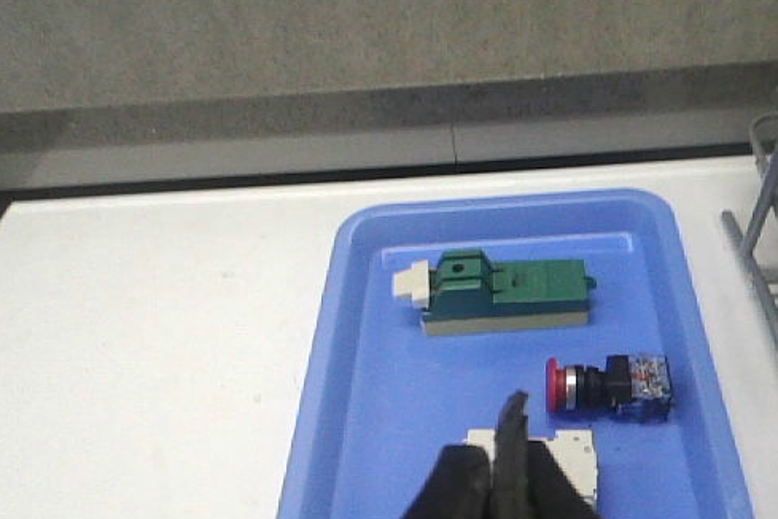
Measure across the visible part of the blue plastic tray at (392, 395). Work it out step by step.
Physical size ≈ 26.0 cm
Edges: (301, 400), (718, 388)
Apparent size = √((718 − 301)² + (400 − 388)²) = 417 px
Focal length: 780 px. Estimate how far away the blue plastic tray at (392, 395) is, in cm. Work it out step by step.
Distance from the camera = focal length × physical size ÷ apparent size = 780 × 26.0 ÷ 417 = 48.6 cm
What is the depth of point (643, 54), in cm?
65.2
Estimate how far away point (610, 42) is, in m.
0.659
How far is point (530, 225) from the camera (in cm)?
61.5
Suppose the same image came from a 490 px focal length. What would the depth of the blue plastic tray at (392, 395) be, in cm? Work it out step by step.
Distance from the camera = focal length × physical size ÷ apparent size = 490 × 26.0 ÷ 417 = 30.6 cm
